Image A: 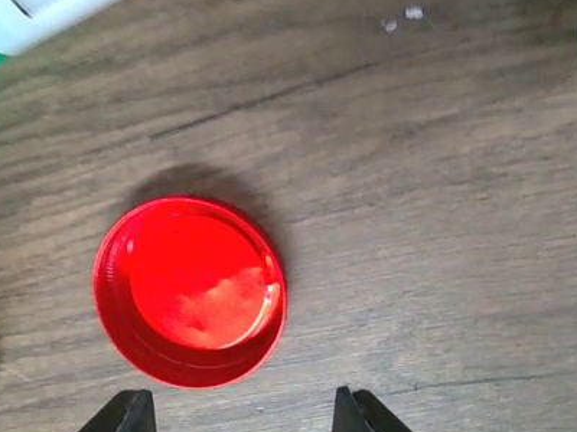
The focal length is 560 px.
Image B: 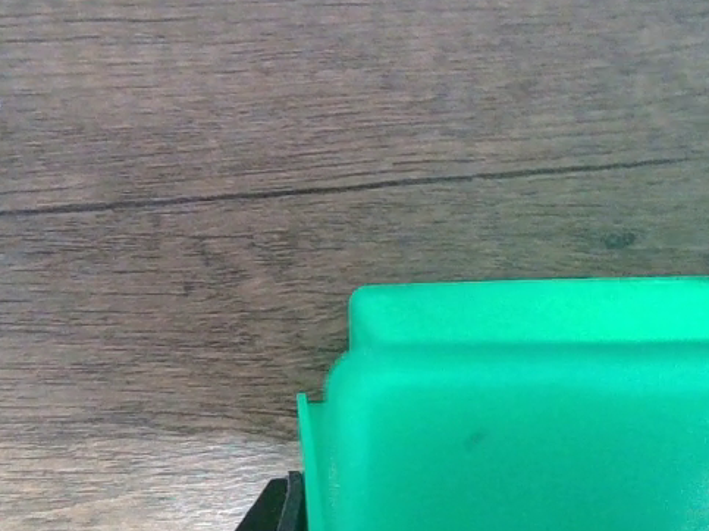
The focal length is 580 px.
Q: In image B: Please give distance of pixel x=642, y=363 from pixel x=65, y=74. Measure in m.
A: approx. 0.09 meters
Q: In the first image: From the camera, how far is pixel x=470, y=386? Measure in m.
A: approx. 0.19 meters
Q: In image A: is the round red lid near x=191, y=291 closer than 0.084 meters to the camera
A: no
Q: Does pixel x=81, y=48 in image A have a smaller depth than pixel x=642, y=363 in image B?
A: no
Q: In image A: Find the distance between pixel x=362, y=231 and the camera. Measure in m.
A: approx. 0.18 meters
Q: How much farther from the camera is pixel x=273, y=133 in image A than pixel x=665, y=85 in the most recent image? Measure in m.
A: 0.07 meters
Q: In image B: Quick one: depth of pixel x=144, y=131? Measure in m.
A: approx. 0.10 meters
